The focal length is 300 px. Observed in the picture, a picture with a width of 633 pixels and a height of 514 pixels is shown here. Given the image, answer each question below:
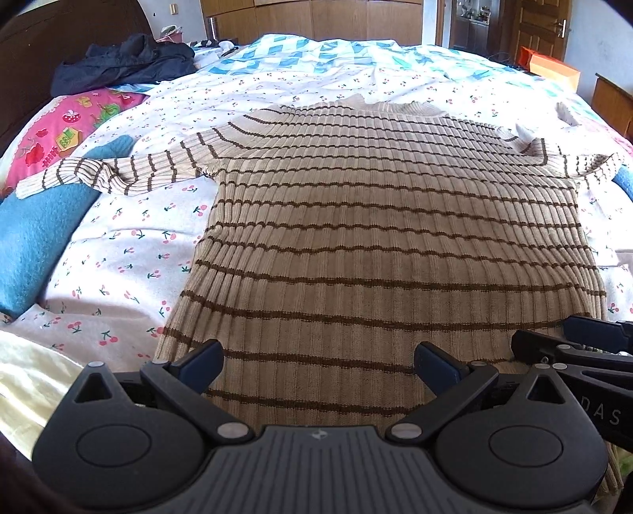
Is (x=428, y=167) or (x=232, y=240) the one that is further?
(x=428, y=167)

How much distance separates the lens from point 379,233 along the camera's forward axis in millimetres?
214

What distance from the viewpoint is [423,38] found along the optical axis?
163.4cm

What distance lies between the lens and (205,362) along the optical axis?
111 millimetres

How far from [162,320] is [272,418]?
10.4 centimetres

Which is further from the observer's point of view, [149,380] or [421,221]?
[421,221]

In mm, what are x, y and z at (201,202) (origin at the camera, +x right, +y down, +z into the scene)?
(-114, -70, 268)

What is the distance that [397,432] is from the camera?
5.8cm

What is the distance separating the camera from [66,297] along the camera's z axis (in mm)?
208

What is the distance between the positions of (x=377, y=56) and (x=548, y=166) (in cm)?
57.9

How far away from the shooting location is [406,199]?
0.772ft

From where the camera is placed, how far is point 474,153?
297 mm

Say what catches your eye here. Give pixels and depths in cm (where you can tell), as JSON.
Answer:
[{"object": "dark jacket", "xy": [123, 59], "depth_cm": 49.9}, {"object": "pink pillow", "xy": [67, 135]}, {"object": "blue towel", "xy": [35, 237]}, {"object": "beige sweater", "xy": [395, 245], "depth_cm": 20.5}]

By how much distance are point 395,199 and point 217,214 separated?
153mm

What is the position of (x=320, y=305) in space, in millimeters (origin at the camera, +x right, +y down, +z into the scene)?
(1, 20, 181)

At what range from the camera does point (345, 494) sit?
1.64 inches

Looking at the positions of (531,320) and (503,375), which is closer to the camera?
(503,375)

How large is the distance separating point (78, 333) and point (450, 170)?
353mm
